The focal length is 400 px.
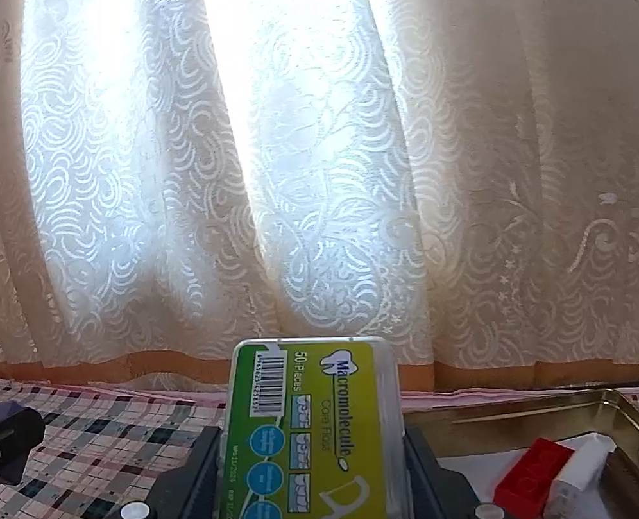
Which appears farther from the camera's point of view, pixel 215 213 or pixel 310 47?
pixel 215 213

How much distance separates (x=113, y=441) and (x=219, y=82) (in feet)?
1.133

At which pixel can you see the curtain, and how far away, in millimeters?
(305, 147), 321 millimeters

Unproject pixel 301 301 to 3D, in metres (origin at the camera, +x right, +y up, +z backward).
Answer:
(-0.017, -0.039, -0.361)

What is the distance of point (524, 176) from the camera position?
0.297 meters

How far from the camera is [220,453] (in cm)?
9.4

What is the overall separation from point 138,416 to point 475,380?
1.130 ft

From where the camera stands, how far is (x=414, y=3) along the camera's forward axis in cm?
28.9

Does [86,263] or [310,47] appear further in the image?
[86,263]

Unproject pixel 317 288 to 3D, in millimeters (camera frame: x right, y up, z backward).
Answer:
(-2, -26, -351)

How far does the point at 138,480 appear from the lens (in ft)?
0.831

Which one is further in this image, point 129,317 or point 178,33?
point 129,317

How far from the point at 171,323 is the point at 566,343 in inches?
16.43

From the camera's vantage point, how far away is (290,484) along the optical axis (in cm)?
8.6

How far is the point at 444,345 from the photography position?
0.355 meters

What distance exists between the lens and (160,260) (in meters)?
0.401

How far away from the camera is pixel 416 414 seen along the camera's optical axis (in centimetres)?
24.9

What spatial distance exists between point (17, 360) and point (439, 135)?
0.617 m
